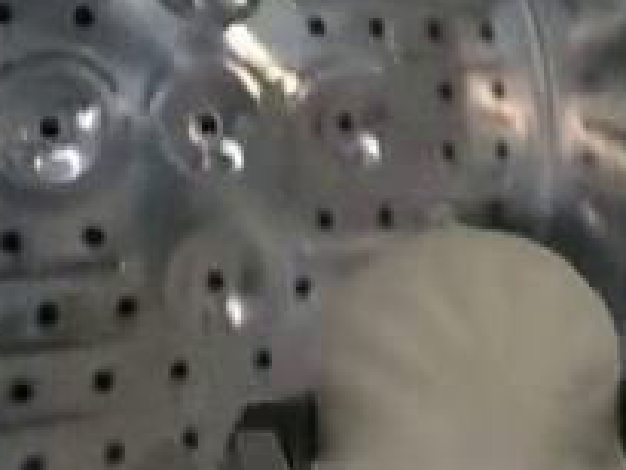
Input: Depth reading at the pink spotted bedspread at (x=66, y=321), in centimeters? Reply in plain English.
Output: I can't tell, because I don't see any pink spotted bedspread.
Input: Quick one: depth of the point at (x=560, y=157), in centimeters? Reply in plain English.
Output: Close to 38.2 centimetres.
Input: please estimate depth for the point at (x=96, y=19)
Measure in centimeters. Reply in plain English.
Output: I'd estimate 32.2 centimetres.
Input: Give me the depth of the steamer floor at (x=83, y=123). Measure in centimeters. Reply in plain English.
Output: I'd estimate 32.2 centimetres.
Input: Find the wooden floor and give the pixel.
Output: This photo doesn't show any wooden floor.
